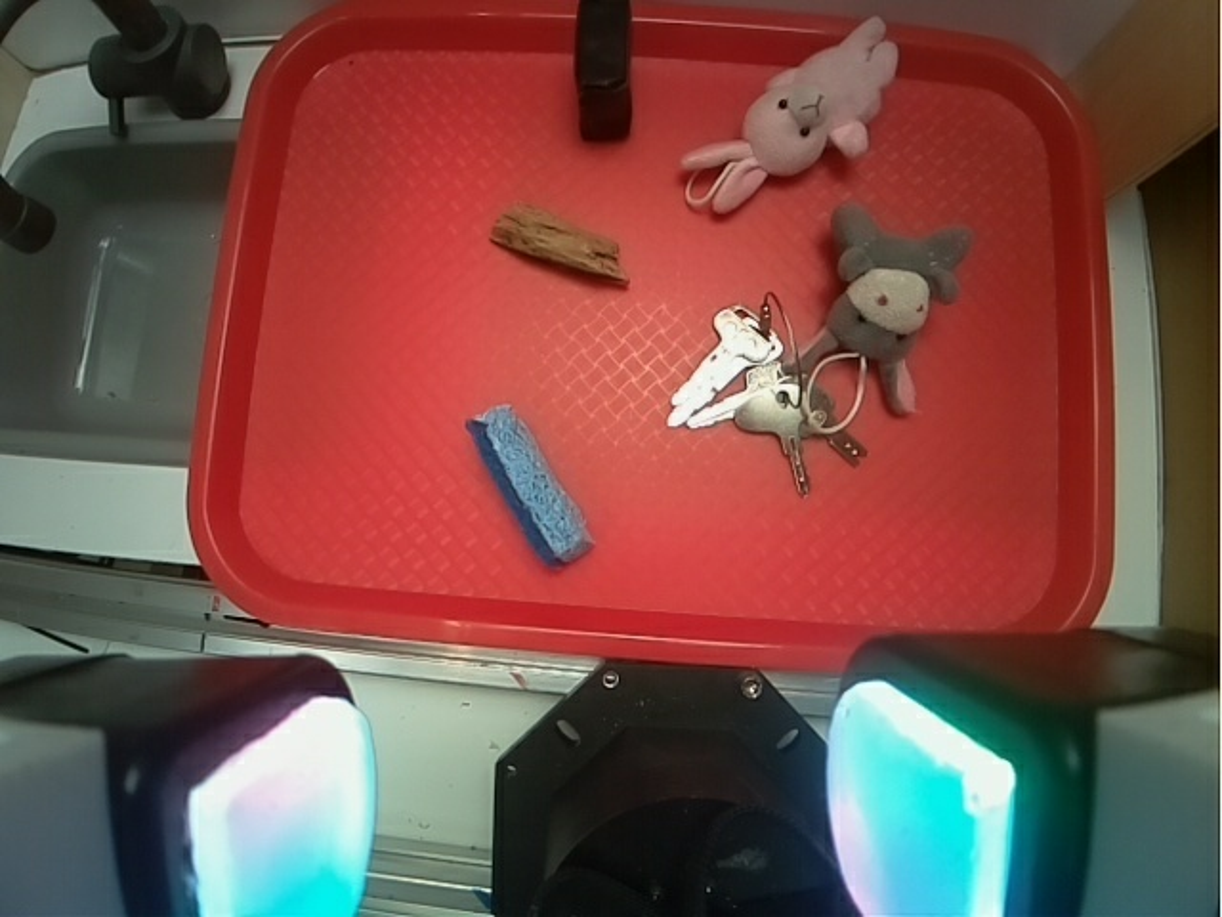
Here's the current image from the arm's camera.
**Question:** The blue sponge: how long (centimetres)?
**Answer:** It measures roughly 7.1 cm.

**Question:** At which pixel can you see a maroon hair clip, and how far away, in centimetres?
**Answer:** I can't answer that: there isn't a maroon hair clip in the photo.

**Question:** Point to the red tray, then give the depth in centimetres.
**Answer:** x=384, y=230, 30.0 cm

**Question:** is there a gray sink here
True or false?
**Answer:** true

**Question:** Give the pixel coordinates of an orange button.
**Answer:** The camera can't see the orange button from here.

